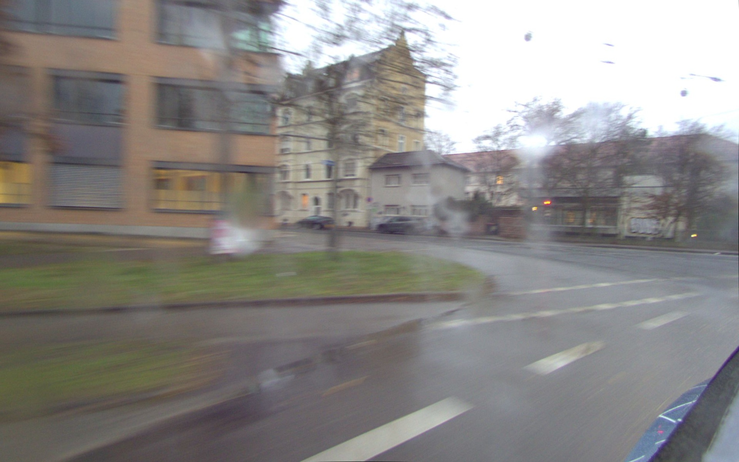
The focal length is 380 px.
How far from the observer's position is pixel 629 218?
120 feet

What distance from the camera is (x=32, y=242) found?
1256cm

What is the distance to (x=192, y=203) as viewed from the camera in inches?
673

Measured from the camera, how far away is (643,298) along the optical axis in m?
7.44

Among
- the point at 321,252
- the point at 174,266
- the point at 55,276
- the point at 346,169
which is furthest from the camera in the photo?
the point at 346,169

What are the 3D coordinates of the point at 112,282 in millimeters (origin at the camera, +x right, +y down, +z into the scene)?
(-4576, 978, 6932)

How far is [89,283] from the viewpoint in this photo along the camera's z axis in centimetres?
687

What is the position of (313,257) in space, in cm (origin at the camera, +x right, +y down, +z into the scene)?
(-155, 90, 1152)

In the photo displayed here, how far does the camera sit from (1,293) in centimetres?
582

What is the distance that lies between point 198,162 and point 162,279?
10660mm

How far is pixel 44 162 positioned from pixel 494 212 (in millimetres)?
32874

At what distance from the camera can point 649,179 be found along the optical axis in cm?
3830

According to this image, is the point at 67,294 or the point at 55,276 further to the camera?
the point at 55,276

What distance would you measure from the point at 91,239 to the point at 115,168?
3.73m

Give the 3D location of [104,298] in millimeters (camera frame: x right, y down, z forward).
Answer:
(-3972, 1058, 5834)

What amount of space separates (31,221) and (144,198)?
461 cm

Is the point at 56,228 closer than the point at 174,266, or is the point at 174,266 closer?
the point at 174,266

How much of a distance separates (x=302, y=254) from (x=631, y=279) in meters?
9.04

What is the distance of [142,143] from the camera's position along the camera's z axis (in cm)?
1652

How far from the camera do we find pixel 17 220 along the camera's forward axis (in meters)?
16.0

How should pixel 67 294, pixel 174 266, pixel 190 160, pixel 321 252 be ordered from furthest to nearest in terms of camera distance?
pixel 190 160, pixel 321 252, pixel 174 266, pixel 67 294

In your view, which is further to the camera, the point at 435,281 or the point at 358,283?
the point at 435,281

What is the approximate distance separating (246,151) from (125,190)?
17.6 feet
